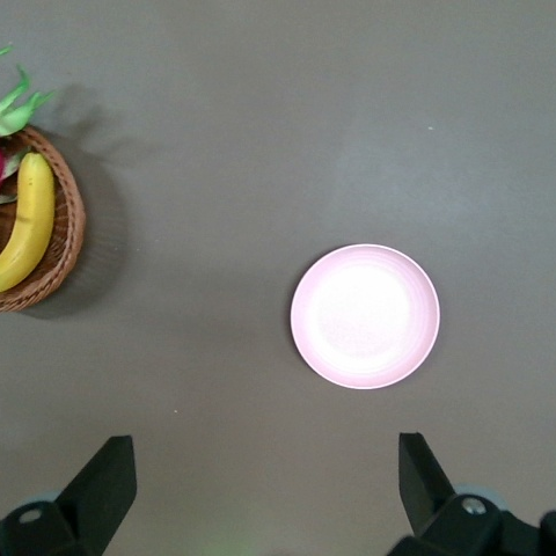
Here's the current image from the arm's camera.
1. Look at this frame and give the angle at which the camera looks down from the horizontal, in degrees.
81 degrees
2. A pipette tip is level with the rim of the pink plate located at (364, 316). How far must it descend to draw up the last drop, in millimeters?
15 mm
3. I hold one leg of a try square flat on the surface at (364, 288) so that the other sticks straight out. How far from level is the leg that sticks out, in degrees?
87 degrees
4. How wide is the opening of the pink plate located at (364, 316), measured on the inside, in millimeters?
183 mm
